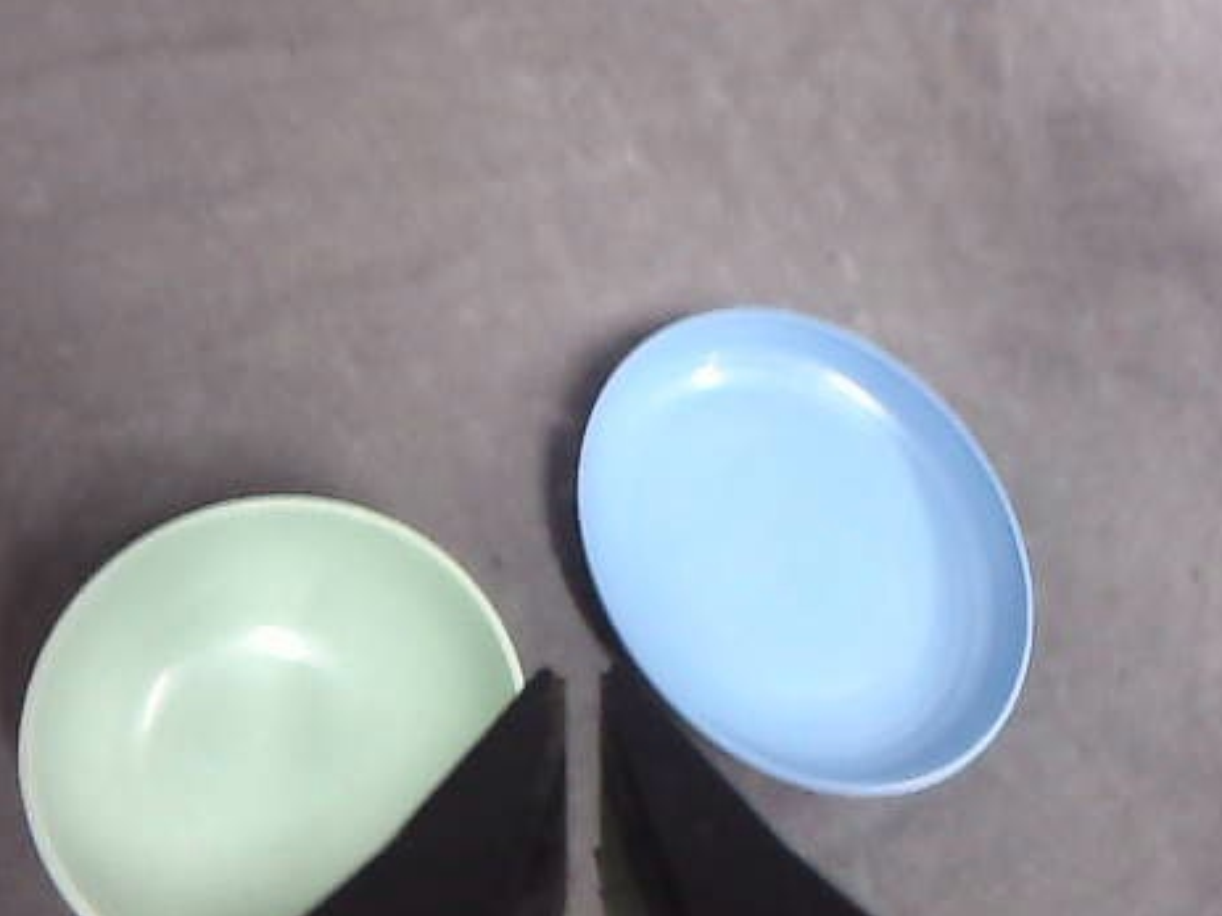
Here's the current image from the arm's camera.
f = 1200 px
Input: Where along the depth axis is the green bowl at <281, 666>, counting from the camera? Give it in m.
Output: Depth: 0.389 meters.
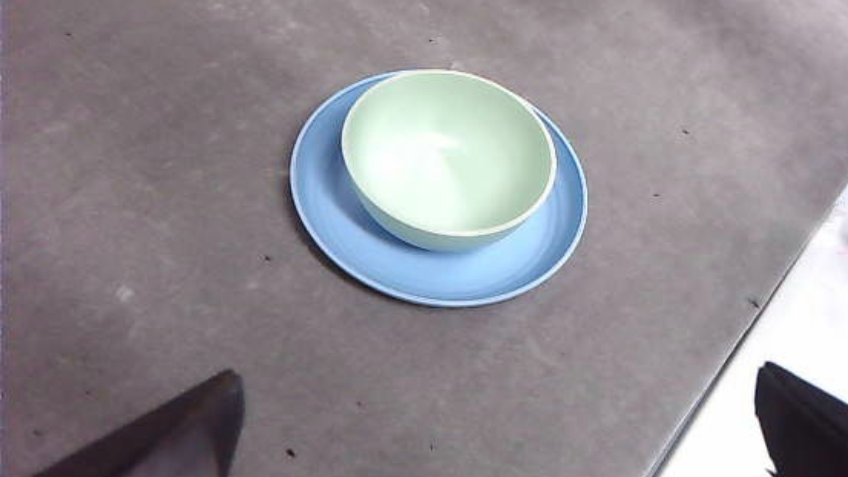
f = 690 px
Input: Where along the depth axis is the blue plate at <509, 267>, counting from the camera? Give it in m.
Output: Depth: 0.458 meters.
